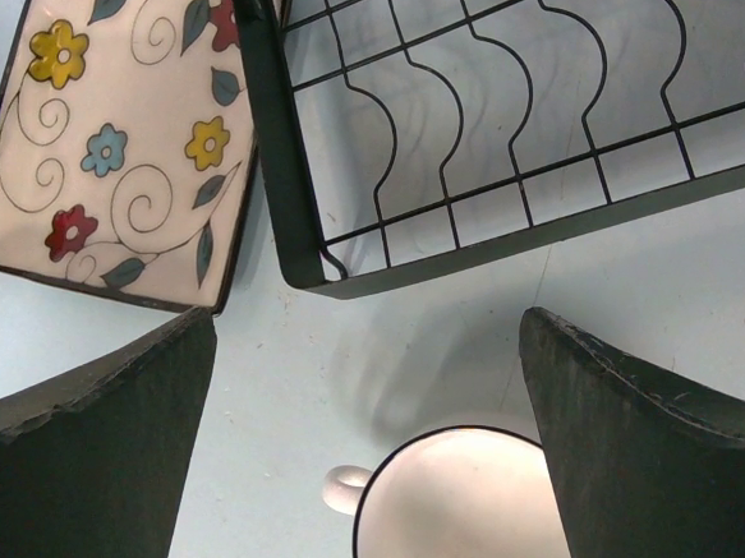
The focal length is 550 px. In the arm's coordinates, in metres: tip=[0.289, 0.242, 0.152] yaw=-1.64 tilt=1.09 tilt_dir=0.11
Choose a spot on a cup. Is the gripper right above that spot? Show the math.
Cup: at (459, 503)
Spot straight below the gripper: (458, 336)
Offset right in the image ≈ -0.001 m
Offset up in the image ≈ -0.081 m
Image right, in the arm's axes = (cos(yaw), sin(yaw)) = (cos(-1.64), sin(-1.64)) = (-0.069, -0.998)
Image up, in the arm's axes = (-sin(yaw), cos(yaw)) = (0.998, -0.069)
Move = offset right * image right + offset up * image up = -0.001 * (-0.069, -0.998) + (-0.081) * (0.998, -0.069) = (-0.081, 0.007) m
Goal = tip + move = (0.289, 0.242) + (-0.081, 0.007) = (0.208, 0.249) m
Distance to move = sqrt((-0.081)^2 + 0.007^2) = 0.081 m
Lined up (within 0.02 m)? 0.081 >= 0.02, so no
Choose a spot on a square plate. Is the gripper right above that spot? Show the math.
Square plate: at (120, 139)
Spot straight below the gripper: (458, 336)
Offset right in the image ≈ -0.212 m
Offset up in the image ≈ 0.130 m
Image right, in the arm's axes = (cos(yaw), sin(yaw)) = (cos(-1.64), sin(-1.64)) = (-0.069, -0.998)
Image up, in the arm's axes = (-sin(yaw), cos(yaw)) = (0.998, -0.069)
Move = offset right * image right + offset up * image up = -0.212 * (-0.069, -0.998) + 0.130 * (0.998, -0.069) = (0.144, 0.203) m
Goal = tip + move = (0.289, 0.242) + (0.144, 0.203) = (0.433, 0.445) m
Distance to move = sqrt(0.144^2 + 0.203^2) = 0.249 m
Lined up (within 0.02 m)? 0.249 >= 0.02, so no
